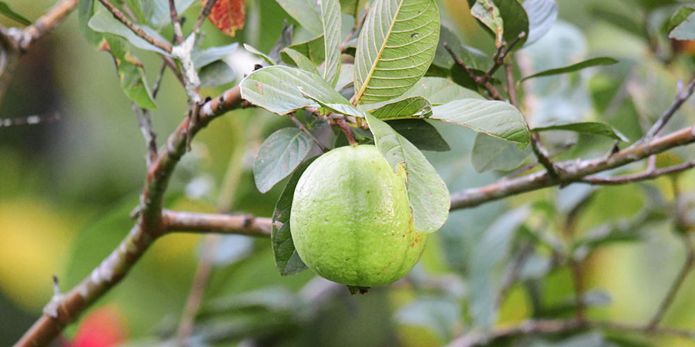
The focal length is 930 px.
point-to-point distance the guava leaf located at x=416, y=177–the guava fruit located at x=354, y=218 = 0.04 m
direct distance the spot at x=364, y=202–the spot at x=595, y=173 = 0.21 m
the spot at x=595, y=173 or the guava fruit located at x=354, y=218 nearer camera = The guava fruit located at x=354, y=218
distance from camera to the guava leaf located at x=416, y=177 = 0.52 m
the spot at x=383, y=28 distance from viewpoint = 0.54 m
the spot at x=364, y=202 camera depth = 0.53 m
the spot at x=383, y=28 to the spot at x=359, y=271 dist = 0.14 m
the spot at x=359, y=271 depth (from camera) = 0.54 m
